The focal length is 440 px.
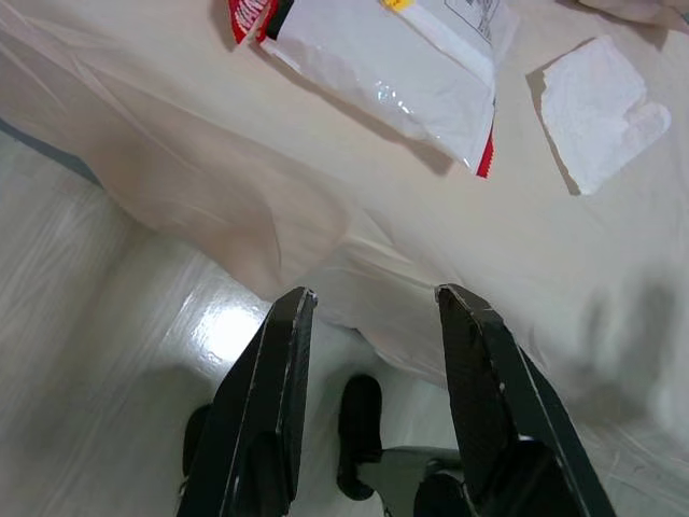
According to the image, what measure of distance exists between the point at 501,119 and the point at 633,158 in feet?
0.484

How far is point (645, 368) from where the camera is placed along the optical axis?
380mm

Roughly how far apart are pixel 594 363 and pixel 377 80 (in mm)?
298

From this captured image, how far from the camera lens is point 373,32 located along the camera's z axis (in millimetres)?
269

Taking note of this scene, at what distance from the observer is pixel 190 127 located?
291mm

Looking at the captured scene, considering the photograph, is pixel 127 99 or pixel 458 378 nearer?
pixel 458 378

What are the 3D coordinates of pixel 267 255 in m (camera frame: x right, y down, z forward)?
(-0.071, 0.000, 0.388)

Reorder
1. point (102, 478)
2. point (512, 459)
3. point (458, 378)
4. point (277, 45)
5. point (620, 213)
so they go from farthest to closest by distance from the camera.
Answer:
point (102, 478) > point (620, 213) > point (277, 45) > point (458, 378) > point (512, 459)

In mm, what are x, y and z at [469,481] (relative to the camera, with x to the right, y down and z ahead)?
(24, 44, 84)

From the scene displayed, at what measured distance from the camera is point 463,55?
0.293m

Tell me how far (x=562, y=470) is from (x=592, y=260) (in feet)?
1.066

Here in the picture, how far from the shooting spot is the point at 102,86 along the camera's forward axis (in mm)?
295

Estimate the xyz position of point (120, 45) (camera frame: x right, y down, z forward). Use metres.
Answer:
(-0.133, -0.123, 0.255)

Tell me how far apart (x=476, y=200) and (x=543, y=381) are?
0.239m

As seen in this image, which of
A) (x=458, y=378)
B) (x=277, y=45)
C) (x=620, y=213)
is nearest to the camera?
(x=458, y=378)

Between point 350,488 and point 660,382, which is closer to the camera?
point 660,382

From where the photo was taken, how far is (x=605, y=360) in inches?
14.58

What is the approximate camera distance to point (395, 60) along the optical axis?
274mm

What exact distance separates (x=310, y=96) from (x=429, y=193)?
0.098 metres

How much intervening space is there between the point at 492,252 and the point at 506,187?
4.7 centimetres

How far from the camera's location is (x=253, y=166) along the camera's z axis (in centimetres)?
29.8

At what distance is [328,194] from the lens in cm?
29.4

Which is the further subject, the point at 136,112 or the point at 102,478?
the point at 102,478
